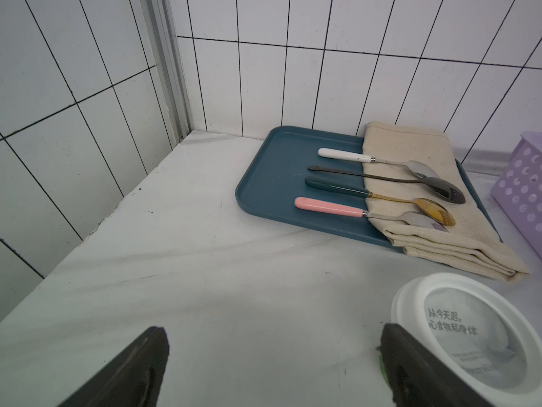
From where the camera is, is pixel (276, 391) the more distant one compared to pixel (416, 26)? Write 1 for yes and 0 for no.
0
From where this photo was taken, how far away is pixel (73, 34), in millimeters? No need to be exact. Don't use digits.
two hundred fifty-one millimetres
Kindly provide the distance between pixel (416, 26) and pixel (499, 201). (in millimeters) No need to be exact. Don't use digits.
two hundred fifty millimetres
